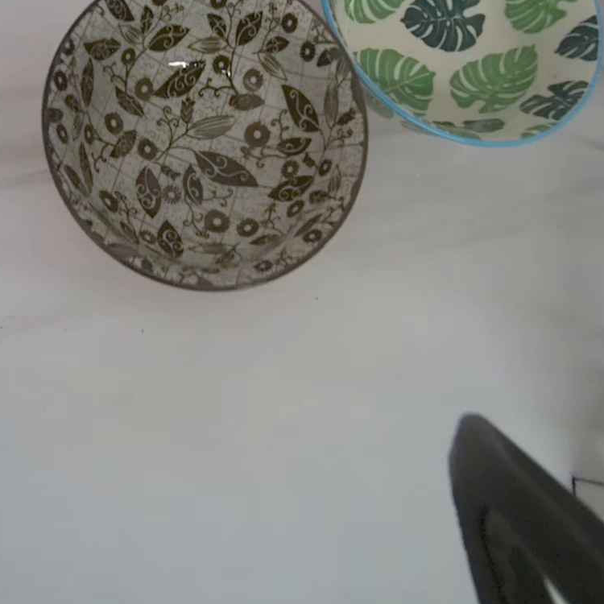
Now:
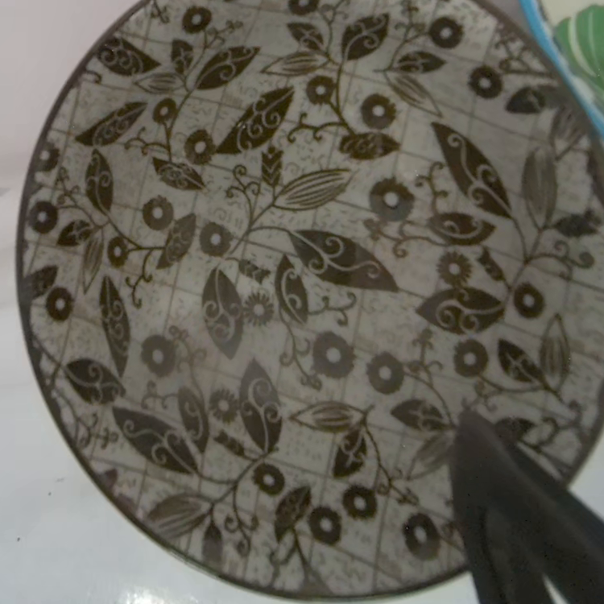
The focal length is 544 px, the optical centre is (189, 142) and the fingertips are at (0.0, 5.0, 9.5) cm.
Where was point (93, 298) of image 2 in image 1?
[75, 156]
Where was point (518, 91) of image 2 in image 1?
[321, 53]
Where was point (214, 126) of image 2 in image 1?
[155, 77]
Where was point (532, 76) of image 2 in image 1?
[328, 43]
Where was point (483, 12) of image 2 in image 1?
[307, 10]
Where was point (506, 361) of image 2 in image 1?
[312, 199]
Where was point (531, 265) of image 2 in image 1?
[326, 149]
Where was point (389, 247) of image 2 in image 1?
[254, 162]
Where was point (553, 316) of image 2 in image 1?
[335, 167]
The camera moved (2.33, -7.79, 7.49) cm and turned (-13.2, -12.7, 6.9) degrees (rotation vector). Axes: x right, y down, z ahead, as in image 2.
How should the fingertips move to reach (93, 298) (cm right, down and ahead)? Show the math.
Match in image 1: (75, 156)
Lens distortion: small
With the camera's turn undone = (75, 156) rotated by (13.2, 12.7, -6.9) degrees = (191, 36)
Parallax in y = 36 - 298 = -262 px
Pixels from centre = 36 - 142 = -106 px
Depth = (focal length × move down - pixels from centre × move ahead) / parallax = (544 × (-7.79) - (-106) × 7.49) / (-262) = (-4237.76 - (-793.94)) / (-262) = -3443.82 / (-262) = 13.1 cm
Right of the camera ≈ -2.3 cm
Down from the camera ≈ 3.5 cm
From the fingertips = (right, down, depth) - fingertips = (-2.3, 3.5, 13.1) - (0.0, 5.0, 9.5) = (-2.3, -1.5, 3.6) cm
Between the fingers? no
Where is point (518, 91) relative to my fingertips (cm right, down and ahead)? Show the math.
Match in image 1: (321, 53)
Lens distortion: small
With the camera's turn undone = (321, 53) rotated by (13.2, 12.7, -6.9) degrees = (452, -124)
Parallax in y = -124 - 91 = -215 px
Pixels from centre = -124 - 142 = -266 px
Depth = (focal length × move down - pixels from centre × move ahead) / parallax = (544 × (-7.79) - (-266) × 7.49) / (-215) = (-4237.76 - (-1992.34)) / (-215) = -2245.42 / (-215) = 10.4 cm
Right of the camera = (x - centre x) × depth / focal length = (518 - 189) × 10.4 / 544 = 6.3 cm
Down from the camera = (y - centre y) × depth / focal length = (91 - 142) × 10.4 / 544 = -1.0 cm
From the fingertips = (right, down, depth) - fingertips = (6.3, -1.0, 10.4) - (0.0, 5.0, 9.5) = (6.3, -6.0, 0.9) cm
Between the fingers? no
